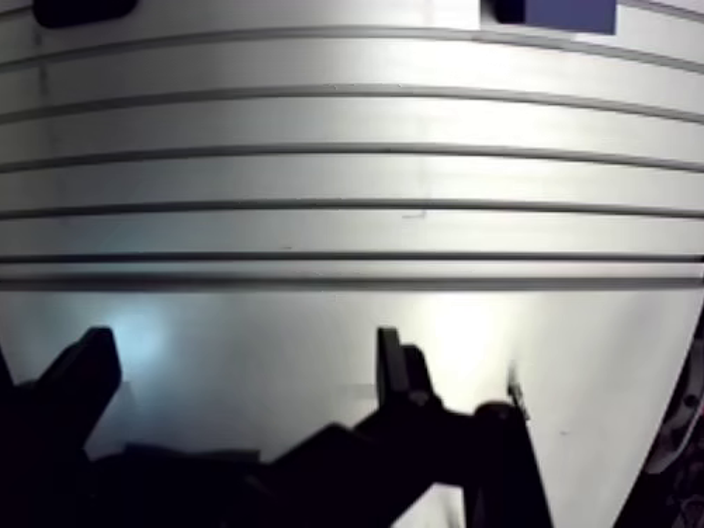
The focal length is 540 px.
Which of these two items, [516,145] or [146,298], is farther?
[146,298]

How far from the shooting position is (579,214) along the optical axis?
47.8 centimetres

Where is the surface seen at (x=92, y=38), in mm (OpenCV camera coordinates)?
(-225, -199, 401)

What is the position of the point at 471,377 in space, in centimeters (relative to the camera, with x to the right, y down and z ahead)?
(12.3, 11.6, 53.8)

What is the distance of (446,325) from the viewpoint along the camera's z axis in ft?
1.676

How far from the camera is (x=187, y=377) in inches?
20.95

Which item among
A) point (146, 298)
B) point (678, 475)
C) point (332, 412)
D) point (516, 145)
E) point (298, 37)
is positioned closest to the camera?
point (298, 37)

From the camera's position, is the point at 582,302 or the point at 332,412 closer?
the point at 582,302

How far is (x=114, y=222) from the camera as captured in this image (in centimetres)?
47.4

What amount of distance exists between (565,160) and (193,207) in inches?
13.44

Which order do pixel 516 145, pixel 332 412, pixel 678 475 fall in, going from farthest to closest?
pixel 678 475, pixel 332 412, pixel 516 145

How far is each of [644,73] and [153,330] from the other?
0.532 metres

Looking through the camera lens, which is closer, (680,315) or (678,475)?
(680,315)

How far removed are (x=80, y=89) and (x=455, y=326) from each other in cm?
41.6

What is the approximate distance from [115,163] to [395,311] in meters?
0.294

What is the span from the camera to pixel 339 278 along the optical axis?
1.650 feet

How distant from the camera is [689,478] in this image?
1815mm

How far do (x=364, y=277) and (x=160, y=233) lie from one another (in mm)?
195

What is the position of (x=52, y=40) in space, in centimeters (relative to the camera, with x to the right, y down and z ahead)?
(-26.7, -20.4, 39.9)

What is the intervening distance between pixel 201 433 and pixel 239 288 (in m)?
0.190

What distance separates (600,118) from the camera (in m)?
0.439

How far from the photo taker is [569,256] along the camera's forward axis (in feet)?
1.632

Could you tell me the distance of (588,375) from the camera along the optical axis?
1.777ft
